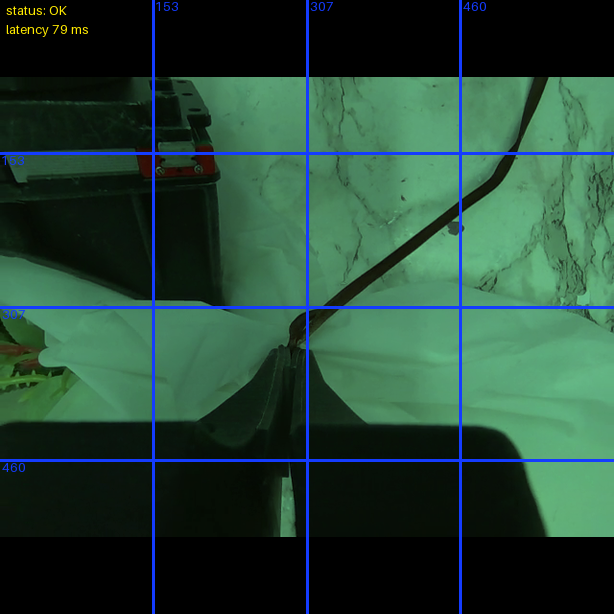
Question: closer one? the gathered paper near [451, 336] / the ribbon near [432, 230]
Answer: The gathered paper

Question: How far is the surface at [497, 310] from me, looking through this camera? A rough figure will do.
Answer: Approx. 166 millimetres

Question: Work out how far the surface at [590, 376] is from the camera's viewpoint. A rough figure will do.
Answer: Approx. 159 millimetres

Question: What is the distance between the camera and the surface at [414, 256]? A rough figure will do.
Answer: Approx. 191 millimetres

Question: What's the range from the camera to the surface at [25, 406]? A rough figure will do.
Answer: Approx. 149 millimetres

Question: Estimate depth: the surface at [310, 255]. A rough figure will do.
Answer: Approx. 188 millimetres

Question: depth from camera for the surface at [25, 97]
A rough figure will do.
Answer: Approx. 88 millimetres

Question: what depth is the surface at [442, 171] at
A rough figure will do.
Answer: Approx. 192 millimetres

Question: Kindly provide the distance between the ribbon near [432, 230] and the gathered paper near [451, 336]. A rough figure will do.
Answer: Approx. 61 millimetres

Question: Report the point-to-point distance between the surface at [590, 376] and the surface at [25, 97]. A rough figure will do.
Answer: Approx. 215 millimetres

